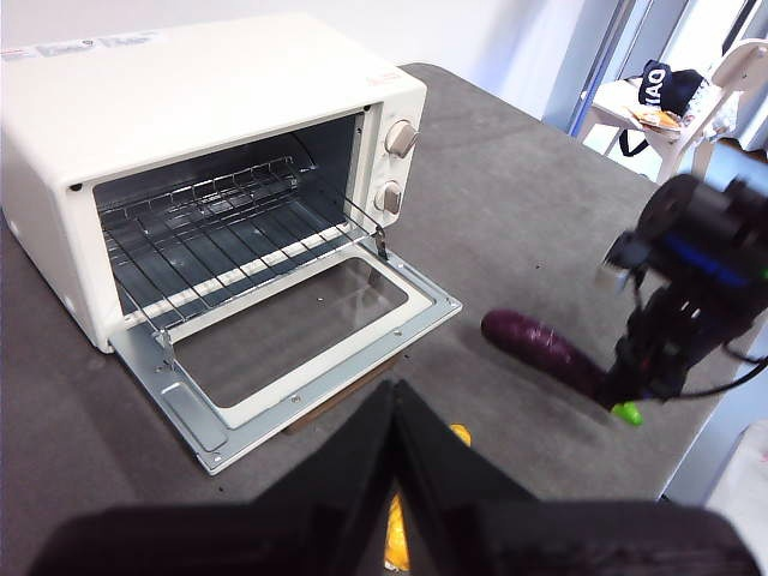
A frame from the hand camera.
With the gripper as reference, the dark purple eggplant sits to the right.
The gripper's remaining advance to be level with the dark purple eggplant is three hundred eighty-nine millimetres.
